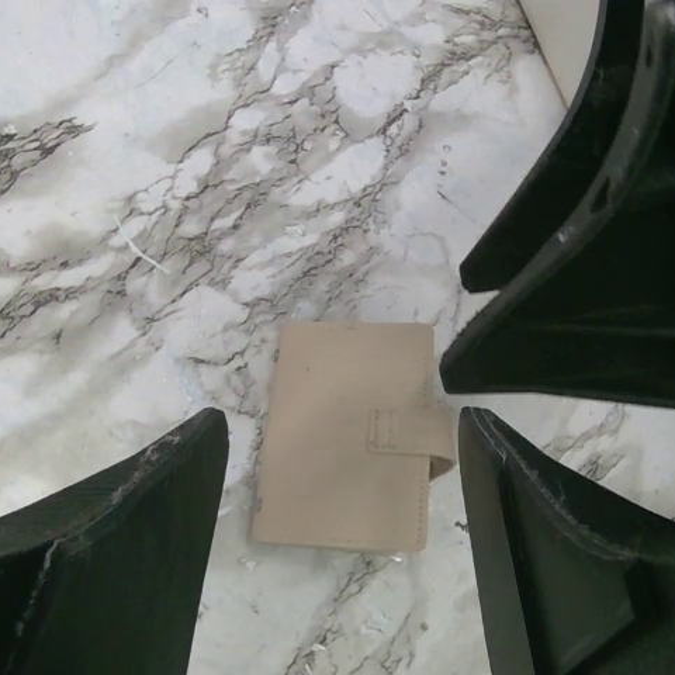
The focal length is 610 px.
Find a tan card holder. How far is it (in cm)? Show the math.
Location: (343, 440)
Edge pixels: (347, 551), (369, 322)
Apparent size = √((369 - 347)² + (551 - 322)²) = 230 px
True size ≈ 10.6 cm
Distance from the camera = focal length · true size / apparent size = 610 · 10.6 / 230 = 28.1 cm
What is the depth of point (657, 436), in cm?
38.3
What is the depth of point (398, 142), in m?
0.38
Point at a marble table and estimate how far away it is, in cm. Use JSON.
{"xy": [55, 211], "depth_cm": 29.4}
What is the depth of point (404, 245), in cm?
35.7
